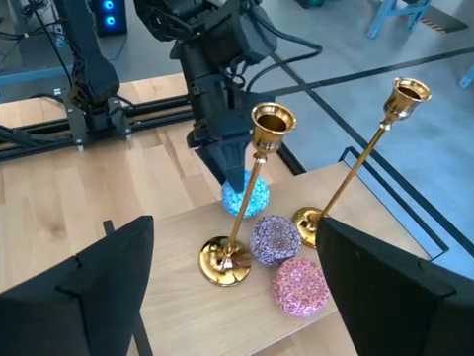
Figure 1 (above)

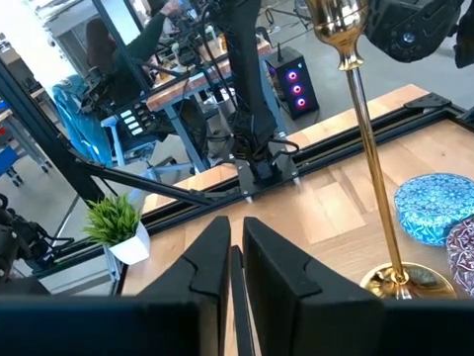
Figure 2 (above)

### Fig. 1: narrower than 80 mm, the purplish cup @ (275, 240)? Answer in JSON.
{"result": true}

